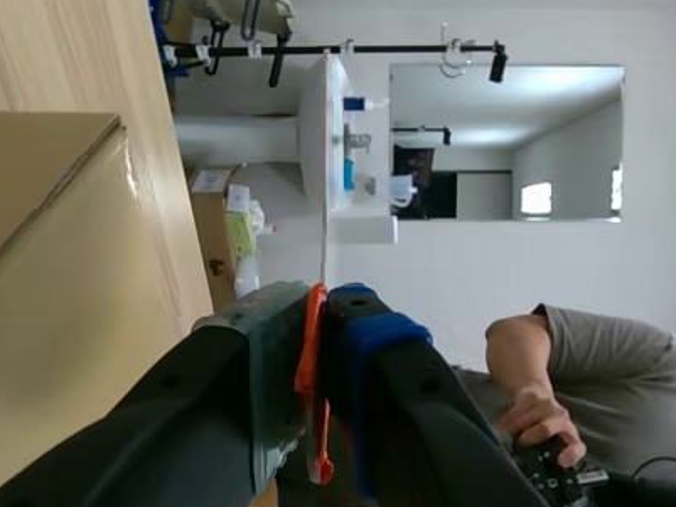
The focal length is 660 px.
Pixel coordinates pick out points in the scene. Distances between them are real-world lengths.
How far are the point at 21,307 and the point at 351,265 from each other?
7.802 ft

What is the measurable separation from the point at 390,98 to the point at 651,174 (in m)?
1.008

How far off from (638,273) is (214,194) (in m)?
1.537

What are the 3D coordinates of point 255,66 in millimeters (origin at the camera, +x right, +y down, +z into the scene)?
(-289, -659, 2383)

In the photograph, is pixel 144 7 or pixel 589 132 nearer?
pixel 144 7

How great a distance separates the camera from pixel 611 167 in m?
2.434

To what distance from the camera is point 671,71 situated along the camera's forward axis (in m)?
2.307

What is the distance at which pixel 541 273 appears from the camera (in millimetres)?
2426

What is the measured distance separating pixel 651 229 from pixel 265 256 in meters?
1.414

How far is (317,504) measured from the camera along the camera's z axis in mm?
1084

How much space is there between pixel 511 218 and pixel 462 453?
2.558 metres

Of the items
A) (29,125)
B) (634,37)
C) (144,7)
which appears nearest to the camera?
(29,125)

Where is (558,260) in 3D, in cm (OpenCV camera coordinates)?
(82.3, 2.5, 241.4)

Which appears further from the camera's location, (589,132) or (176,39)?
(589,132)

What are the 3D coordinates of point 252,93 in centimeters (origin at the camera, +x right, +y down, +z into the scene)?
(-30.2, -56.7, 239.7)

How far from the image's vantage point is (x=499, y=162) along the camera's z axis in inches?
101.04

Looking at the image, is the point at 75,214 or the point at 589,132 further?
the point at 589,132

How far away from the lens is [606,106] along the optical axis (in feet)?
8.048

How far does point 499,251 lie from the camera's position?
2446 millimetres

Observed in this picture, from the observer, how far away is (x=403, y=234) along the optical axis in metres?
2.484

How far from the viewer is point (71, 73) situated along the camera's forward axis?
0.371 meters

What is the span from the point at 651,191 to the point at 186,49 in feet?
5.469

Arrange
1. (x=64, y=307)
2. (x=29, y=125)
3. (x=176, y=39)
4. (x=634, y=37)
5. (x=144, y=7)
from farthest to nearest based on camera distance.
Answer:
(x=634, y=37) > (x=176, y=39) > (x=144, y=7) > (x=29, y=125) > (x=64, y=307)
